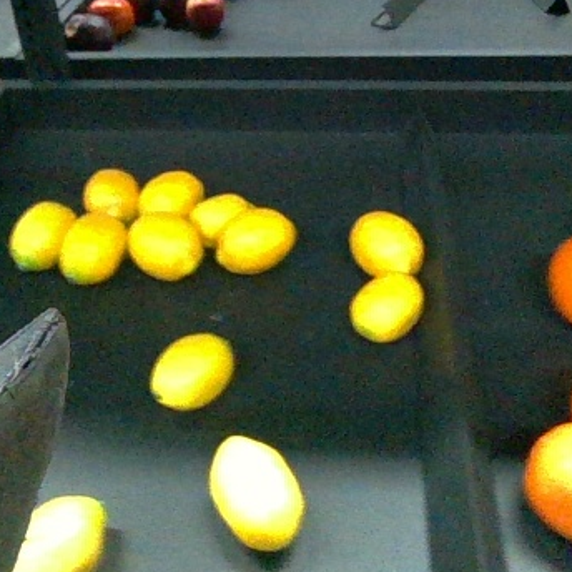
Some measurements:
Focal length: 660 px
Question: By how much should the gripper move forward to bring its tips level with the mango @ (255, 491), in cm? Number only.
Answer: 21.3

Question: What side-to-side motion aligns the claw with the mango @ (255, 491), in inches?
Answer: 1.1 to the left

